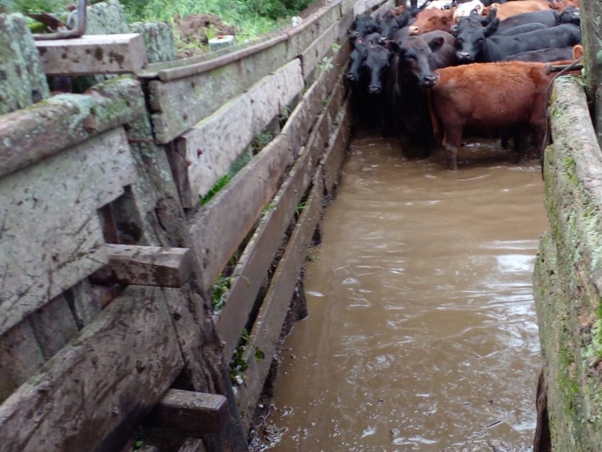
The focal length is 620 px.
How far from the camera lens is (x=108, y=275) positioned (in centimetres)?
201

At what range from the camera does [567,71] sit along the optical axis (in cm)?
326

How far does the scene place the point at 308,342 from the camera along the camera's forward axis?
419 cm

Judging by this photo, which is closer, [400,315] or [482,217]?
[400,315]

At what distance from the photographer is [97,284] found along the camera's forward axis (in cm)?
205

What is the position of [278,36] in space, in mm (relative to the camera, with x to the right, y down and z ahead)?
(-155, -1316, 4299)

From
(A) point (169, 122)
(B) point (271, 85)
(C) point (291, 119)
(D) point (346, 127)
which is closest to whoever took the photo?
(A) point (169, 122)

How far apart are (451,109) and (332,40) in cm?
169

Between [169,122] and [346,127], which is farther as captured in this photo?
[346,127]

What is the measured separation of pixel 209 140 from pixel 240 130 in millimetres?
527

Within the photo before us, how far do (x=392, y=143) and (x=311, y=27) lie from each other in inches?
121

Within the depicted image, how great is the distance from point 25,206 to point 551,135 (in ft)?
6.84

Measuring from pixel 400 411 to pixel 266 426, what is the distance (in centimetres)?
76

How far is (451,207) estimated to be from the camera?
6339 mm

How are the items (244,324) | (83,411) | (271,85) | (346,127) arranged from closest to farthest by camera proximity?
(83,411) < (244,324) < (271,85) < (346,127)

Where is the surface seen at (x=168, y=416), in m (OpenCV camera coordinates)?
(-0.50, 0.73, 2.37)

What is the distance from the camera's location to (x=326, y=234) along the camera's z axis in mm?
5849

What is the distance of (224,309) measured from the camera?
9.28 ft

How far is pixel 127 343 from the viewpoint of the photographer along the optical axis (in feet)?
6.83

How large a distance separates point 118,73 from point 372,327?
2818 mm

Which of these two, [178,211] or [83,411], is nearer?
[83,411]

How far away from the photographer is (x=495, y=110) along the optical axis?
7145 mm

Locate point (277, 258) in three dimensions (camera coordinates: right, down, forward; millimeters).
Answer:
(-157, 214, 4110)
